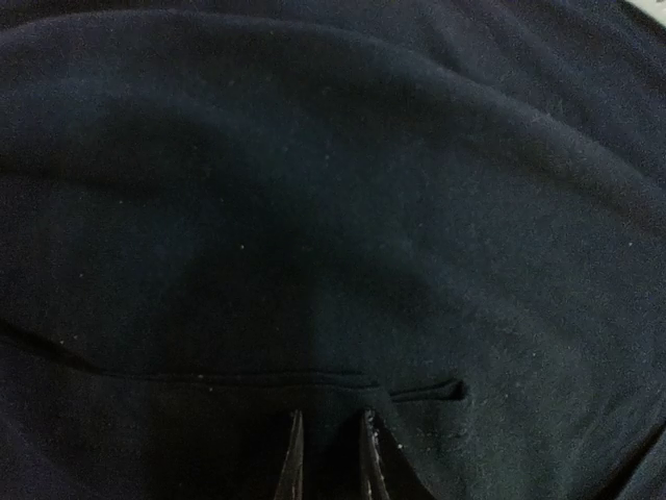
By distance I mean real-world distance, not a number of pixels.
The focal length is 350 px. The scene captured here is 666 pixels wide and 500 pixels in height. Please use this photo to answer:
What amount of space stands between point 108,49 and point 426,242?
0.130 metres

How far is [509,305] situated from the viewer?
0.110 metres

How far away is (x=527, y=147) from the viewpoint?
4.30 inches

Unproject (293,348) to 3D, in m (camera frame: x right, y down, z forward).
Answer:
(-0.011, 0.030, 0.100)

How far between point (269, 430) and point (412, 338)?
5.0 cm

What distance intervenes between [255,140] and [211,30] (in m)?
0.051

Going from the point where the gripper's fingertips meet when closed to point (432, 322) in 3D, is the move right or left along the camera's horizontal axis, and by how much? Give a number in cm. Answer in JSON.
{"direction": "right", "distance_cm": 3.2}

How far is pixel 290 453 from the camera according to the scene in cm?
7.4

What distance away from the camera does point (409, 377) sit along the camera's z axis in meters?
0.103

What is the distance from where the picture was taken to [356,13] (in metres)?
0.104

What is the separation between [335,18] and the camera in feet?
0.333

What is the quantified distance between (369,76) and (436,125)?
0.026 meters

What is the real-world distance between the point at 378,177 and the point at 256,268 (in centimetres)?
4.3

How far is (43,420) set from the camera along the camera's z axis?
0.271 ft

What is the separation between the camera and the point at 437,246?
0.334 ft

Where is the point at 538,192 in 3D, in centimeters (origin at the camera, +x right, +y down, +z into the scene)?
(7.4, -1.9, 11.0)

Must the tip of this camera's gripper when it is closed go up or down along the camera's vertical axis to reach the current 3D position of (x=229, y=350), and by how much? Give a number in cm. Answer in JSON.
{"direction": "up", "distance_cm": 2.2}

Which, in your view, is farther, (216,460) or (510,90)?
(510,90)

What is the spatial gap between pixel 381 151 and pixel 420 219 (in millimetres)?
23

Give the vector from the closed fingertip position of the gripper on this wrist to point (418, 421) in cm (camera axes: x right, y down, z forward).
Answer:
(2.9, 0.6, 1.2)

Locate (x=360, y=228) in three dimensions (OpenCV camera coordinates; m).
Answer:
(0.008, -0.004, 0.098)

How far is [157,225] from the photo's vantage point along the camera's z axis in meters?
0.097

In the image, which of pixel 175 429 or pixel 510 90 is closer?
pixel 175 429

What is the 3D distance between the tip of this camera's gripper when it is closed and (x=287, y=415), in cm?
1.5
